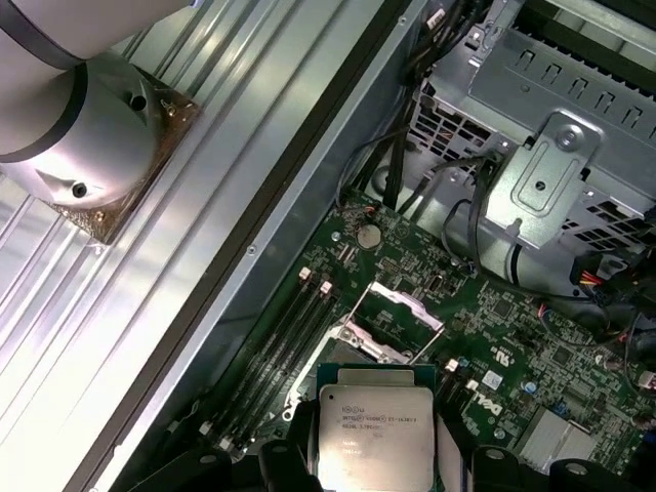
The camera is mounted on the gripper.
Is the cpu cover @ (395, 319) at a shallower depth than the drive cage @ (554, 165)?
A: No
B: Yes
=> A: No
Given pixel (552, 421) and pixel (234, 175), return the one closer to the camera.
A: pixel (552, 421)
B: pixel (234, 175)
=> A: pixel (552, 421)
Compared with pixel (139, 258), is pixel (306, 132) closer to the camera?
A: No
B: Yes
=> B: Yes
What's the range from the camera to pixel (502, 325)?
A: 33cm
B: 50cm
C: 76cm
D: 117cm
=> A: 33cm
What depth would a depth sensor at the camera report for pixel (160, 452)?
A: 16cm
B: 30cm
=> B: 30cm
Let me know the depth of pixel (239, 66).
A: 25cm
B: 39cm
=> B: 39cm
Roughly how far is pixel (234, 175) from the drive cage @ (554, 165) in the actual scene?
A: 54cm
B: 26cm
=> B: 26cm
How far apart, point to point, are pixel (239, 66) and the cpu cover @ (395, 319)?
A: 47cm
B: 28cm
=> B: 28cm
